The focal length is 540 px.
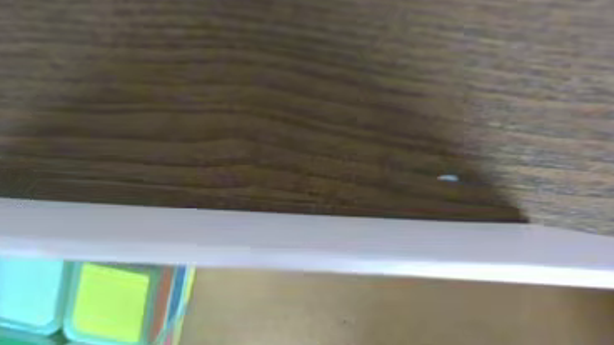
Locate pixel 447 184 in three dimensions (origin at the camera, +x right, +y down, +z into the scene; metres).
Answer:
(0.043, 0.004, 0.175)

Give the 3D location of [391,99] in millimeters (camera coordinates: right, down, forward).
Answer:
(26, -23, 174)

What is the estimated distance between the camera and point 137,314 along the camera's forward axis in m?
0.109

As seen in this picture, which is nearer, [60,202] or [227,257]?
[227,257]

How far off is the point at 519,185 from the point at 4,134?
165 mm

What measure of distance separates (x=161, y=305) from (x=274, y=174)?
6.4cm

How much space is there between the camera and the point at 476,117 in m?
0.176

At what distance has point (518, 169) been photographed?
0.581ft

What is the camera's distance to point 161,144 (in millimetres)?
169

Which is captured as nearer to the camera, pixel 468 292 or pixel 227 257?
pixel 227 257

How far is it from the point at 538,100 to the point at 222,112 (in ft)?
0.323

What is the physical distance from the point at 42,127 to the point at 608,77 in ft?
0.588

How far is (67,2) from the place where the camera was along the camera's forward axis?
0.551ft

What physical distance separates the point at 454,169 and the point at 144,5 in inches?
4.37

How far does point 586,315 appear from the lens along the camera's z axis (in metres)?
0.177

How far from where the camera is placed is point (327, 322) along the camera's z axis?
0.170 metres

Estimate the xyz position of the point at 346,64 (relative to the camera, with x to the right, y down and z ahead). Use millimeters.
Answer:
(12, -34, 173)

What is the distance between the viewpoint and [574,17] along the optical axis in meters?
0.179

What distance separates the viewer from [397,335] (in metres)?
0.172

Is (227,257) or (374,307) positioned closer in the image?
(227,257)

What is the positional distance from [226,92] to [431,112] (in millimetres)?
65
